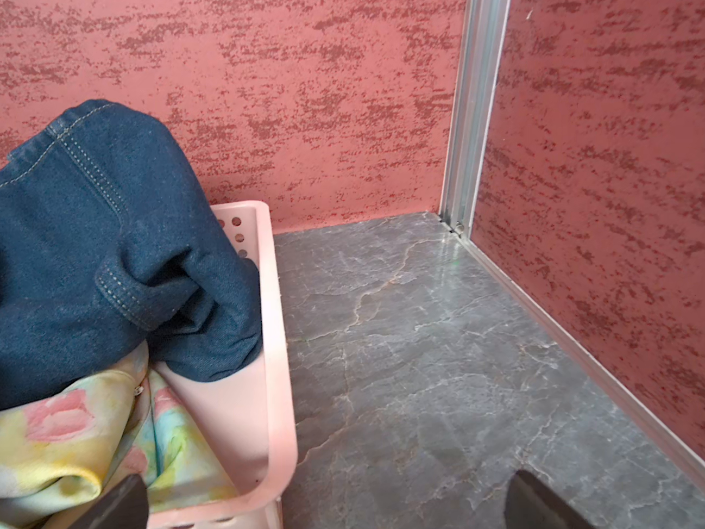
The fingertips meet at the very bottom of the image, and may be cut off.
Camera view: the cloth at x=86, y=259 left or right of the gripper? left
Robot, how far forward along the tool axis is the cloth at x=86, y=259 from your fingertips? Measure in millimeters. 186 mm
